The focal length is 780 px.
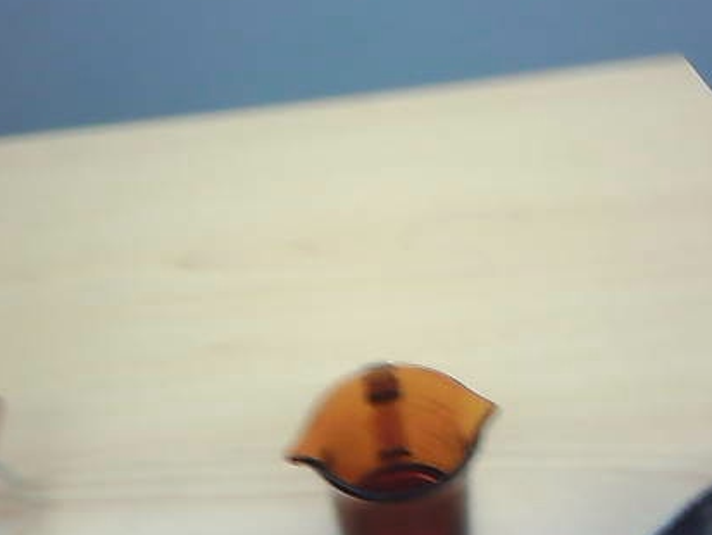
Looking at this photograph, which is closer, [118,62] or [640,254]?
[640,254]

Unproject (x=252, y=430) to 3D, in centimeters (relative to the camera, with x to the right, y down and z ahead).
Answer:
(-4.6, 7.2, 34.6)

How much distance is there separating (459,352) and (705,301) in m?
0.121

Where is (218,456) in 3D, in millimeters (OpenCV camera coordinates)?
(-60, 82, 336)

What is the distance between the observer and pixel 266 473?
0.325 metres

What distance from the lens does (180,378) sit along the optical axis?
37.9 cm

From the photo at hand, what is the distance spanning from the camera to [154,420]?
1.176 feet

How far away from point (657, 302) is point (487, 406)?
157 millimetres

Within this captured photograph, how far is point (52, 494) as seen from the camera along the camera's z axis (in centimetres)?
33.1

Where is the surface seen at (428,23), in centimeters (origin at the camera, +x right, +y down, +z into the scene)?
(14.7, -49.2, 161.2)

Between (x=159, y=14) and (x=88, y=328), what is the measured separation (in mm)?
1310

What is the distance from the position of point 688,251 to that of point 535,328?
0.099 metres

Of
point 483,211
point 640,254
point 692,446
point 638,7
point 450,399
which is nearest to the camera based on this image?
point 450,399

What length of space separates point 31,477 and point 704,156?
0.410 m

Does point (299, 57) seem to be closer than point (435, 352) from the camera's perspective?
No

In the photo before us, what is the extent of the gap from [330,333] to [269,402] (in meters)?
0.052

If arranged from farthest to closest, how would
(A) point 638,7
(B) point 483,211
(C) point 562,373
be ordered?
(A) point 638,7, (B) point 483,211, (C) point 562,373

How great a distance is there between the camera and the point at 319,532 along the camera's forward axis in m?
0.299

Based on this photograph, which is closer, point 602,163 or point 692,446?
point 692,446

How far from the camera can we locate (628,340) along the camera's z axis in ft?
1.184

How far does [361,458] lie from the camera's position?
29.3 centimetres

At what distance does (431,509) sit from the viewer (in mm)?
244

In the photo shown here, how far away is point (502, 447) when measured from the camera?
0.320 m
